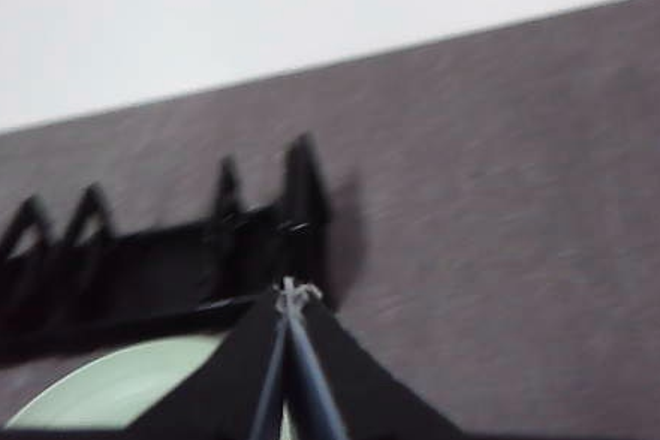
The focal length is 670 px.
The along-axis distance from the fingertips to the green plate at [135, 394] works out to 25.0 cm.
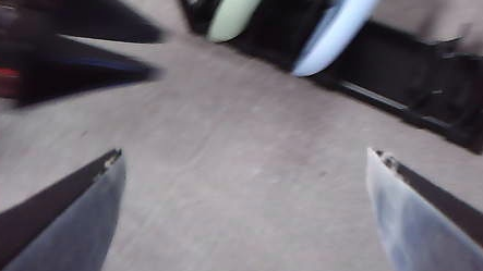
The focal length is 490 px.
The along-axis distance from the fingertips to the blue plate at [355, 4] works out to 36.0 cm.
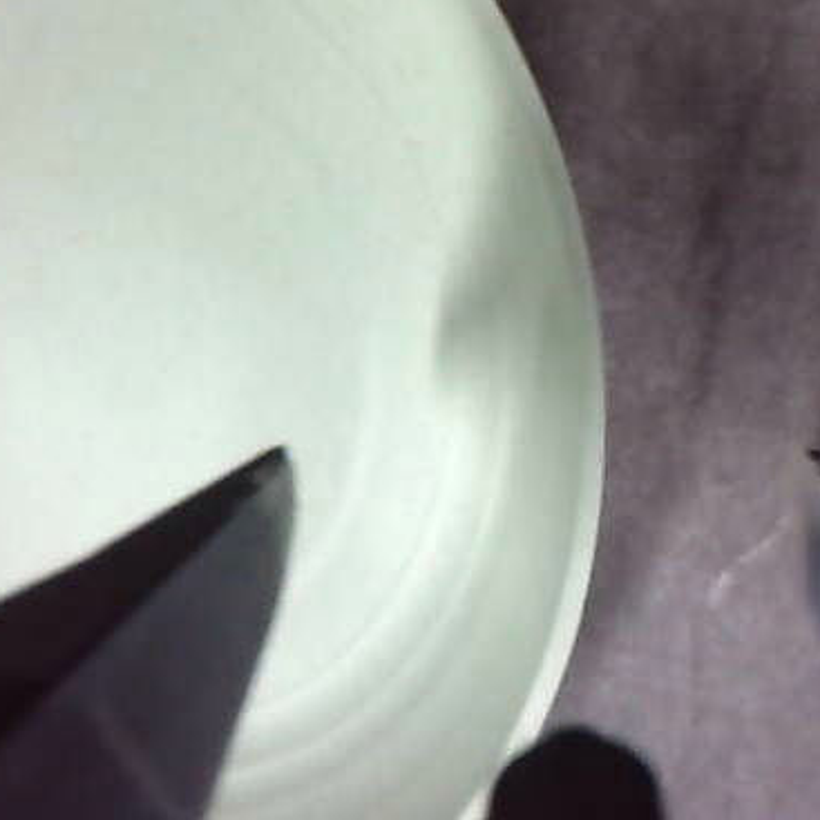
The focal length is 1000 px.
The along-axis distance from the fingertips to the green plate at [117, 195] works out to 6.5 cm.
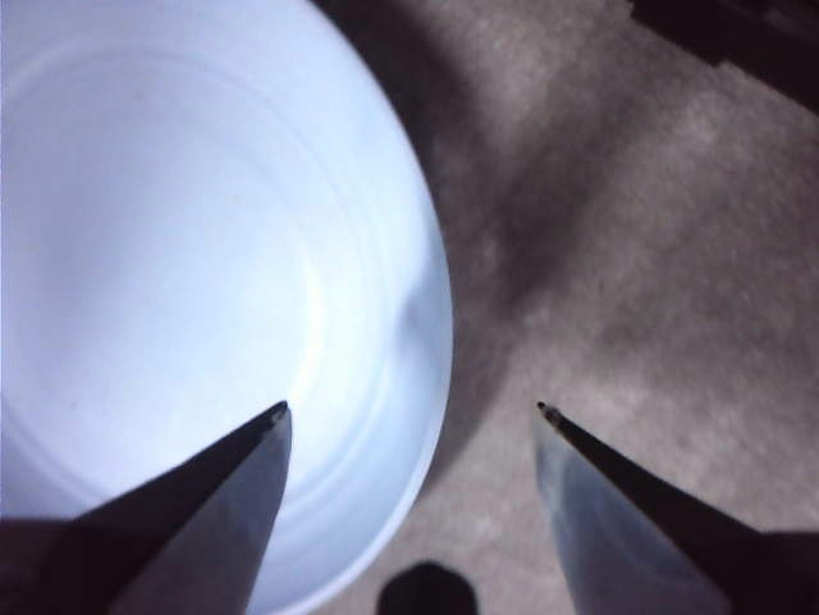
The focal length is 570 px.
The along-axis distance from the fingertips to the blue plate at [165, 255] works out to 6.7 cm.
